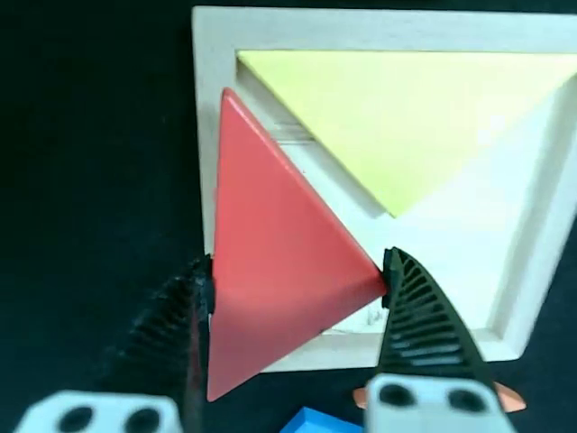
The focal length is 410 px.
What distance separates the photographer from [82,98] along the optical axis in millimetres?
116

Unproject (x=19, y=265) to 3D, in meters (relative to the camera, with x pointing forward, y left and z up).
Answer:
(0.136, 0.088, -0.018)

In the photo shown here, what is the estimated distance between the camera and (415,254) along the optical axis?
0.498 ft

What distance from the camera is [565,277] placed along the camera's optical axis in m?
0.164

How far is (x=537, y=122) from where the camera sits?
0.429 ft

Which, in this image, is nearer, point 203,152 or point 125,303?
point 203,152

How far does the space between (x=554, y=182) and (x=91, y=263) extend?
0.161m

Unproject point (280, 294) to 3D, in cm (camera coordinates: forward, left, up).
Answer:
(12.1, 0.1, -2.5)

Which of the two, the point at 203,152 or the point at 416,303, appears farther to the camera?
the point at 203,152

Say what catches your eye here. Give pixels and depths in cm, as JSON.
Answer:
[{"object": "big red triangle", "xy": [271, 262], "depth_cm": 11.7}, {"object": "wooden tray", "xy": [361, 22], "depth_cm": 11.1}, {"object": "yellow triangle", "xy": [406, 108], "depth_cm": 12.2}]

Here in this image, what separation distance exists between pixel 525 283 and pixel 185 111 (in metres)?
0.140

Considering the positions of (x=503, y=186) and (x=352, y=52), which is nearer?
(x=352, y=52)

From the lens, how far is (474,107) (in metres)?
0.124

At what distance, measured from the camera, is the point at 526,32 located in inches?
4.59

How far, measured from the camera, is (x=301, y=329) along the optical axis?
126 mm

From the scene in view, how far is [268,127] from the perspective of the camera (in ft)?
0.408

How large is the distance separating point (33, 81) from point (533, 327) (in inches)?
8.01

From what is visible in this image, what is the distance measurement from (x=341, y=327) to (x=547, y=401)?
0.118 m
